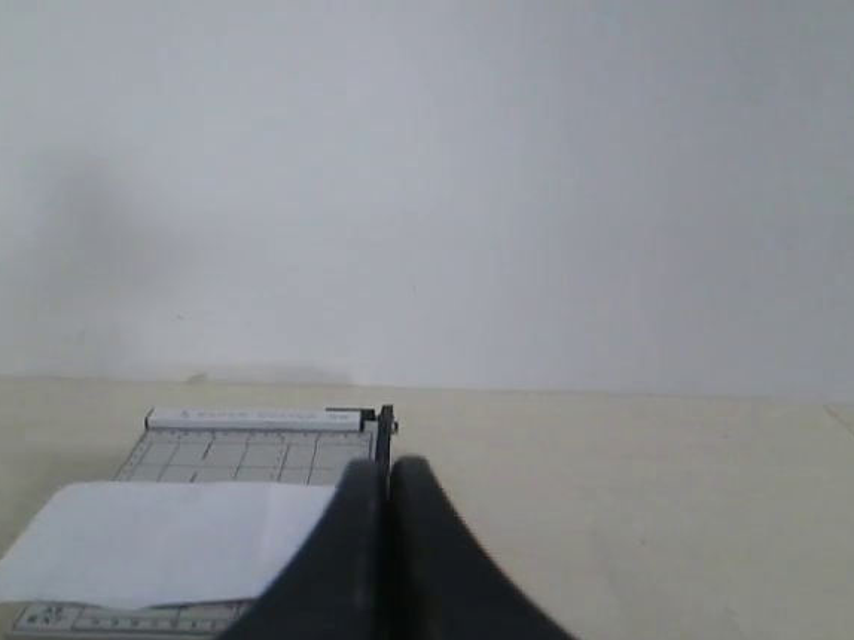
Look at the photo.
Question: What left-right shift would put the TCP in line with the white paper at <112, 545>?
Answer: left: 15.7 cm

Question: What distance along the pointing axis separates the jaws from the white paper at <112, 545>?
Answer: 26.0 cm

